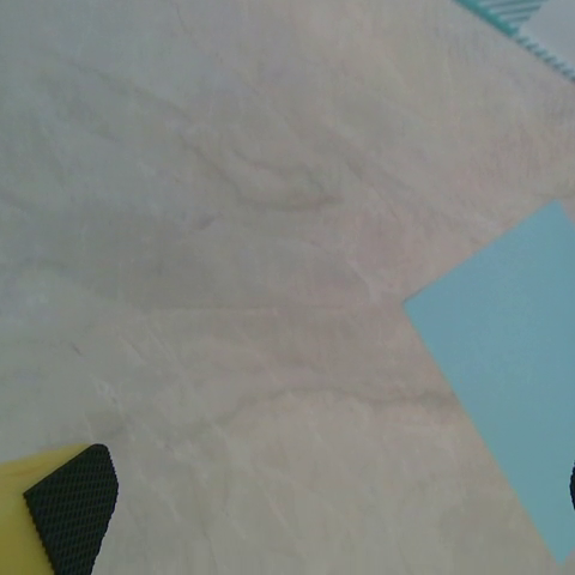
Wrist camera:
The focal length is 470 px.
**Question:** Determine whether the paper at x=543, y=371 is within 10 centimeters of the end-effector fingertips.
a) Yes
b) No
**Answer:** b

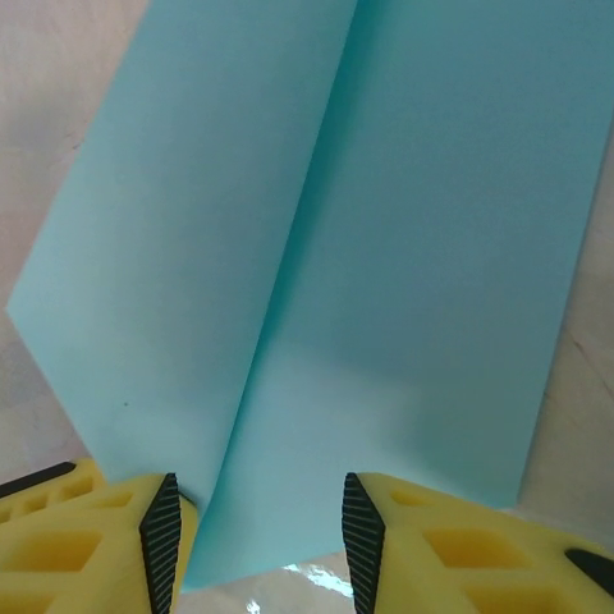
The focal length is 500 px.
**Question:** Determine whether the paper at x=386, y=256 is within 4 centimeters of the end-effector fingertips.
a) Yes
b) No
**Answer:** b

